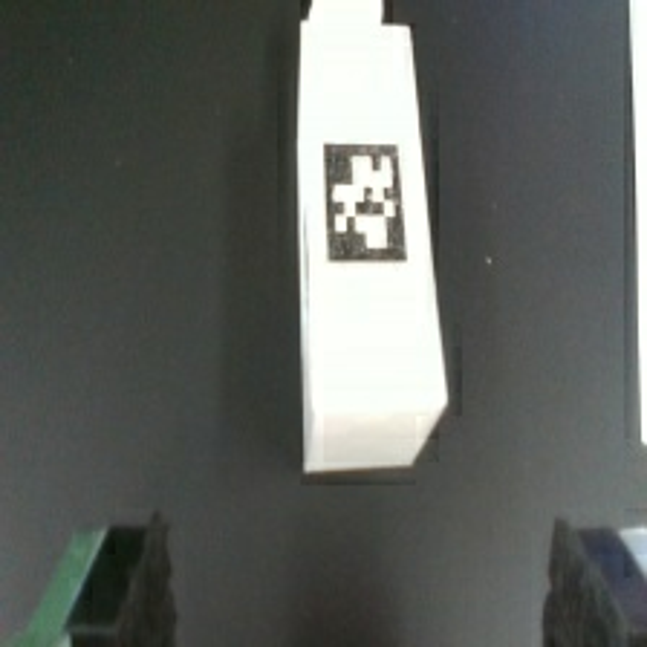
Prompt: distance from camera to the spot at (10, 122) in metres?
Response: 0.139

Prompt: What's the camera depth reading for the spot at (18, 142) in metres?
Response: 0.138

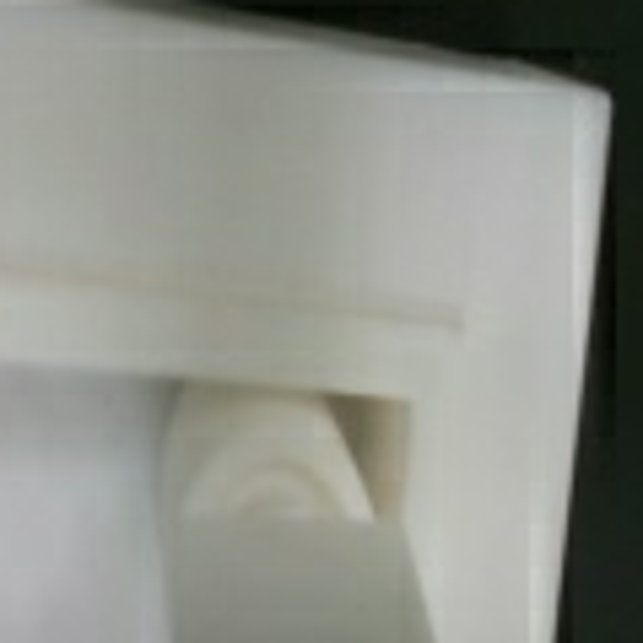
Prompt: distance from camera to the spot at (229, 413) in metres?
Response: 0.130

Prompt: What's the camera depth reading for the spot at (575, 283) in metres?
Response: 0.131

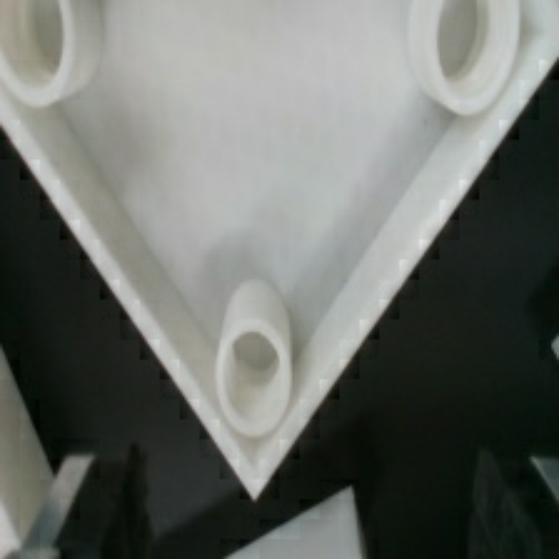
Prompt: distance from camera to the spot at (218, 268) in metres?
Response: 0.193

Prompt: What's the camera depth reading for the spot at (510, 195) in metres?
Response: 0.183

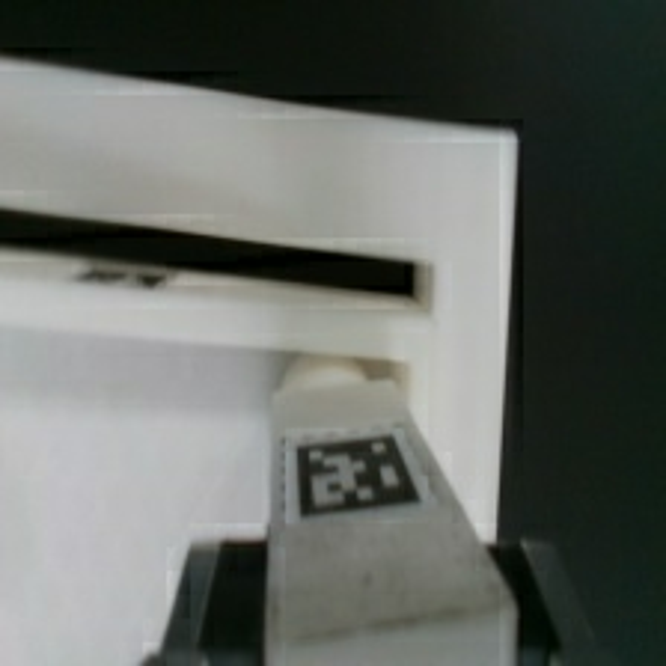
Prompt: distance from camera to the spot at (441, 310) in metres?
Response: 0.127

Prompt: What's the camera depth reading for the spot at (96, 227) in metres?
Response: 0.146

